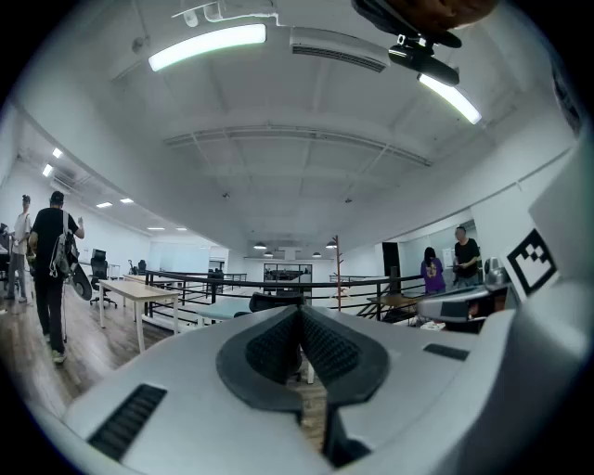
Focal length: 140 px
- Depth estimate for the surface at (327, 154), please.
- It's about 2.833 meters away.
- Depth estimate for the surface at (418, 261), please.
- It's about 4.328 meters away.
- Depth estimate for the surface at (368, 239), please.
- It's about 4.966 meters away.
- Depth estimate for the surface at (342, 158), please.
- It's about 2.905 meters away.
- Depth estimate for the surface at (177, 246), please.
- It's about 4.927 meters away.
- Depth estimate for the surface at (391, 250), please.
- It's about 5.155 meters away.
